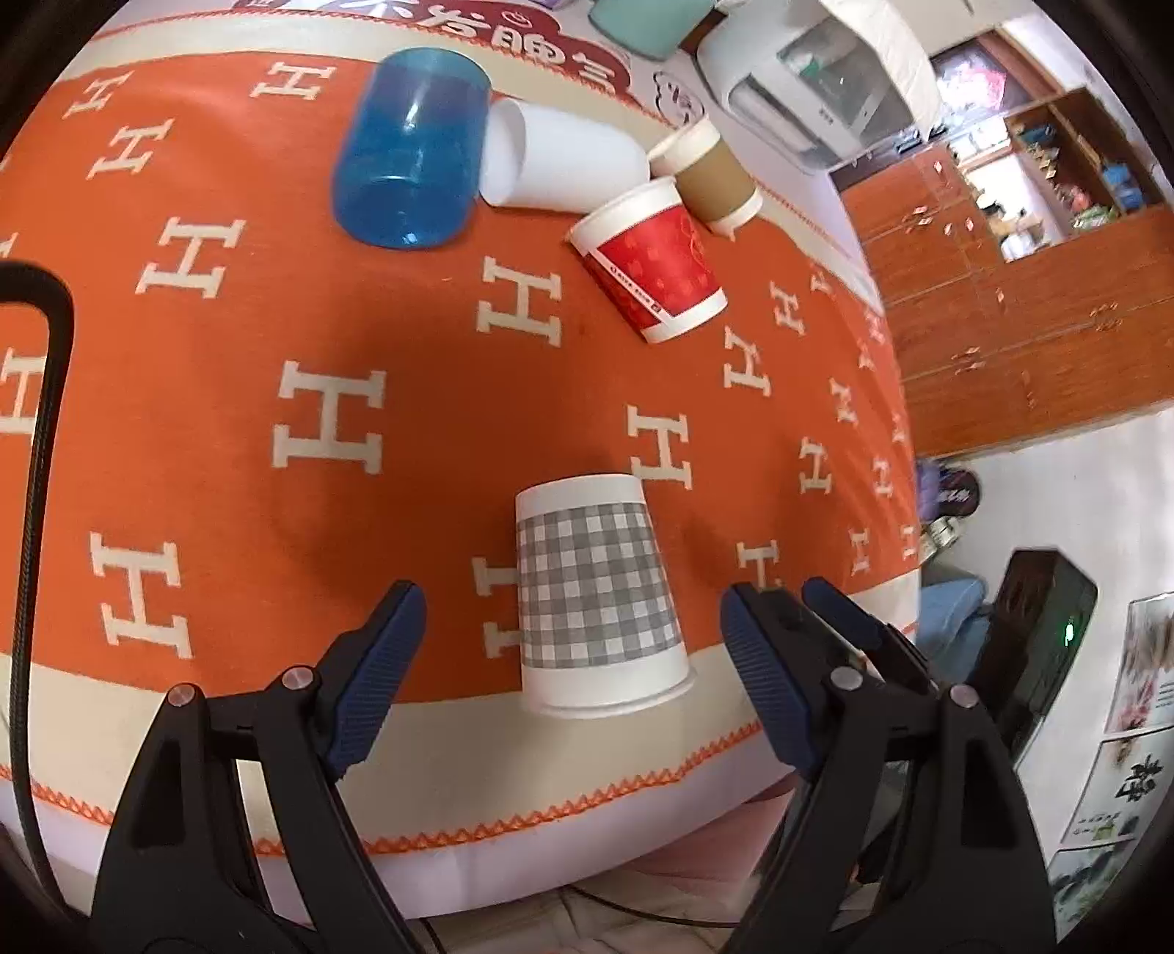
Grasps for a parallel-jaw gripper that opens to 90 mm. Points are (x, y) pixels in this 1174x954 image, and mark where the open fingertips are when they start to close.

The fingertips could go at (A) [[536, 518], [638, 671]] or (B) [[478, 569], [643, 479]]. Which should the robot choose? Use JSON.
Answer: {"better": "B", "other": "finger_hits_object"}

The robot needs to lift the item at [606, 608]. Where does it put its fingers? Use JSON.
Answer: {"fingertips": [[487, 618], [677, 591]]}

